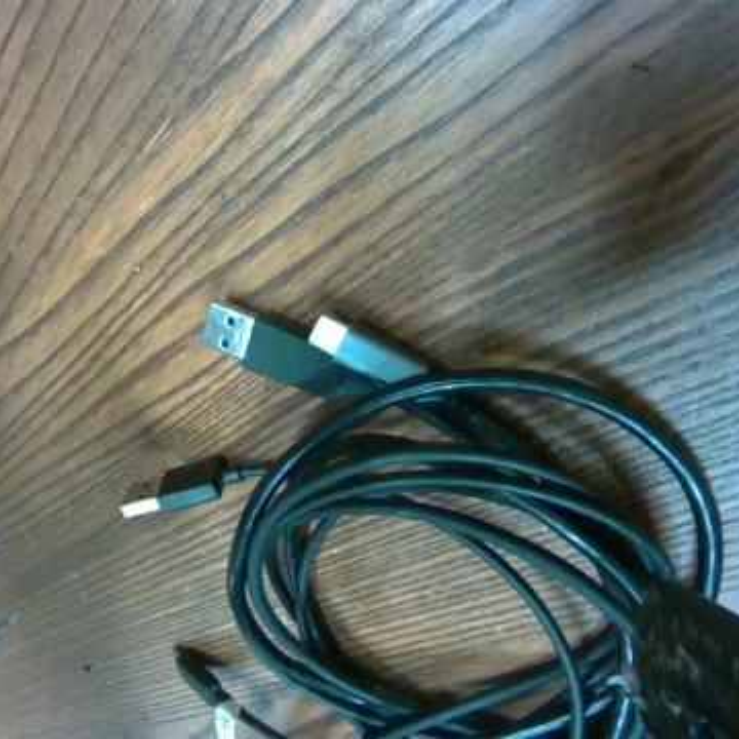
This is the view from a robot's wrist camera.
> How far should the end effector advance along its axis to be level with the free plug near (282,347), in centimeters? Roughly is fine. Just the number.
8
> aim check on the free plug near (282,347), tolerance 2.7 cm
yep
